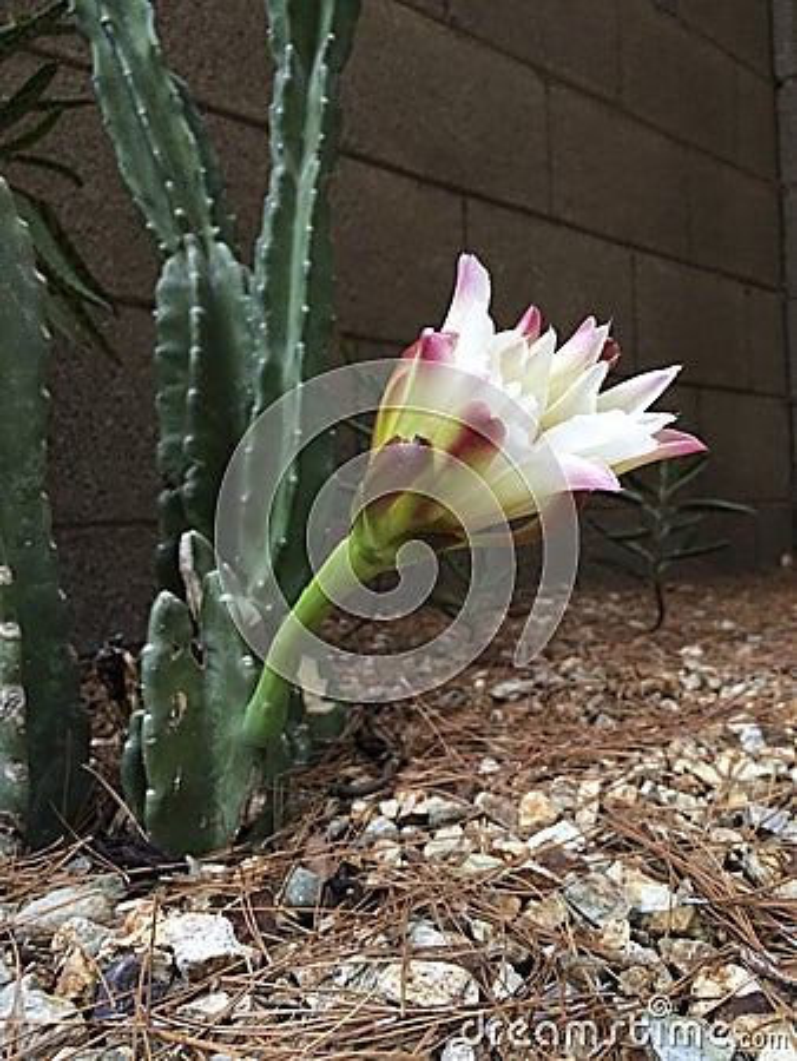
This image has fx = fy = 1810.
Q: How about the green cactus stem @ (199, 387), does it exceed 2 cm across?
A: yes
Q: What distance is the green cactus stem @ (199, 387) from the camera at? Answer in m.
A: Close to 0.852 m.
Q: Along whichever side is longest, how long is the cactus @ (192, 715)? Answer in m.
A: Around 0.130 m long.
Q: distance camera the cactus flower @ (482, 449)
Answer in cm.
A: The cactus flower @ (482, 449) sits about 64.5 cm away.
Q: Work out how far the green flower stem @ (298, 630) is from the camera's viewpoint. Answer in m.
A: 0.719 m or so.
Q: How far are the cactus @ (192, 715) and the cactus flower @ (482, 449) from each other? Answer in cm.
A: That's roughly 18.0 cm.
